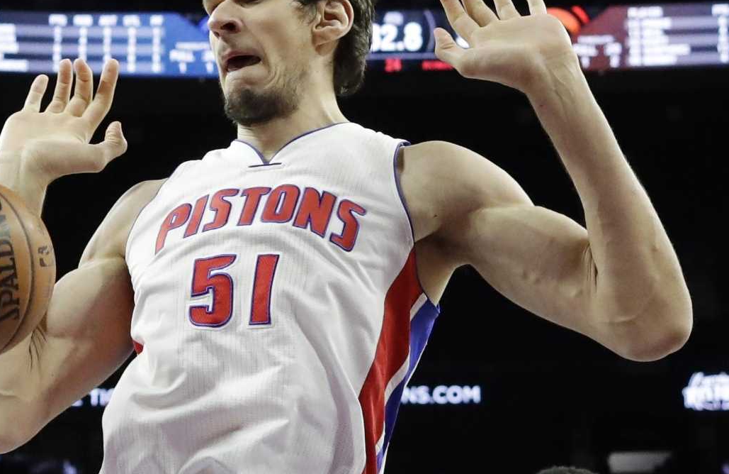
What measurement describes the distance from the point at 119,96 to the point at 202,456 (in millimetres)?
12349

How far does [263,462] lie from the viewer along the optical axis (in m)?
2.36

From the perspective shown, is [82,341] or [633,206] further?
[82,341]

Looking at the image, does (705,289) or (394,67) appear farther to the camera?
(705,289)

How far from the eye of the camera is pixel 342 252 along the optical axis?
8.30 feet

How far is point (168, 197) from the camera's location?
9.11 ft

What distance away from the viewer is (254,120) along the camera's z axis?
2.73 meters

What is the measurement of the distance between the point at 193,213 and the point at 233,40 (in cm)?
32

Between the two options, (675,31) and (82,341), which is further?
(675,31)

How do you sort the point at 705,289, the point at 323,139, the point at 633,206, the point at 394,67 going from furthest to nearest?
the point at 705,289
the point at 394,67
the point at 323,139
the point at 633,206

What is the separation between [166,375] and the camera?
2.45m

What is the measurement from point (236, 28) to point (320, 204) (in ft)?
1.21

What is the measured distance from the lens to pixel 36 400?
2.73m

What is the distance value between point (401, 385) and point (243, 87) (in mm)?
595

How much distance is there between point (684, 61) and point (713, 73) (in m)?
0.44

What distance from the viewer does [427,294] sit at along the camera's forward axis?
2706 mm

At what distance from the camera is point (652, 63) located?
539 inches

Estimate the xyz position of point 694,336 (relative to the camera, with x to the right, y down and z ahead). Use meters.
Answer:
(3.15, 0.95, 14.72)

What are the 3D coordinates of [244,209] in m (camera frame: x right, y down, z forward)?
(-0.21, -0.05, 2.60)

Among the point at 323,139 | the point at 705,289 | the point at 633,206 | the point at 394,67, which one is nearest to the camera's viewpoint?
the point at 633,206

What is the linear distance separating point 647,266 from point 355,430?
53cm

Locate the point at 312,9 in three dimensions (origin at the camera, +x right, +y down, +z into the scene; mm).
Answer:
(-96, -414, 2767)

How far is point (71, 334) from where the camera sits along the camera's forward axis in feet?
9.19
